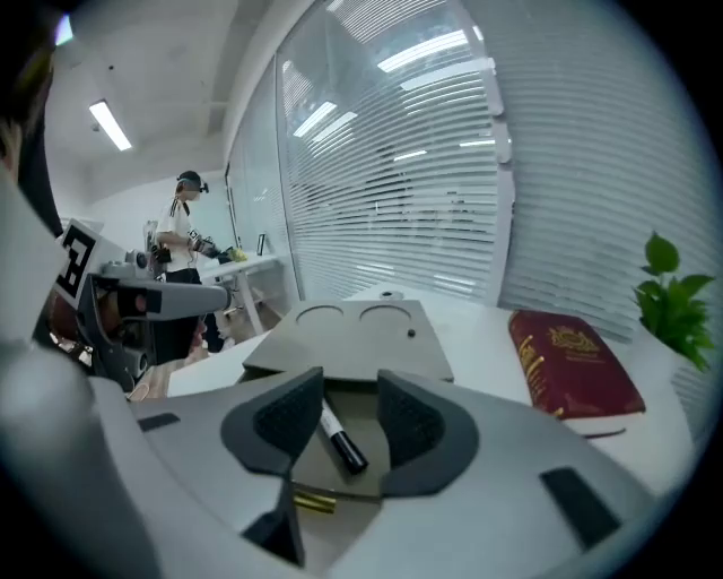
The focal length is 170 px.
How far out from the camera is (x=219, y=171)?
6.142 ft

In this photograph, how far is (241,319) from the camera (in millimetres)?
1720

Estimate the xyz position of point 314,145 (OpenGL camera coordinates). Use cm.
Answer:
(-19.1, 64.5, -63.1)

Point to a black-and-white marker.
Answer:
(334, 435)

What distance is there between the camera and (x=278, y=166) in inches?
32.92

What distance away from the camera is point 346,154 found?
53.2cm

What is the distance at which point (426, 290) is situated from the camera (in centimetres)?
47.3

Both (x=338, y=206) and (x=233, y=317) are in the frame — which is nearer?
(x=338, y=206)

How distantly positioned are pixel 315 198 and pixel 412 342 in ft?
2.521

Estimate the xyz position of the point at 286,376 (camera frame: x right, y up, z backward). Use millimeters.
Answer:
(-44, -56, -96)

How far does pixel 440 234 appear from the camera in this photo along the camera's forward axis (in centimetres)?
41.1

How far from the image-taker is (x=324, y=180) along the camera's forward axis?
2.158 ft

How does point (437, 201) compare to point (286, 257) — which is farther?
point (286, 257)

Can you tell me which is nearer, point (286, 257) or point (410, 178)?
point (410, 178)

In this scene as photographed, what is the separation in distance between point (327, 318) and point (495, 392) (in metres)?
0.268

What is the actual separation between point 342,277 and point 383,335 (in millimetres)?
563

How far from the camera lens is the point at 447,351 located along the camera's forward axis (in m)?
0.246

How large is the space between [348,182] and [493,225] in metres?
0.495
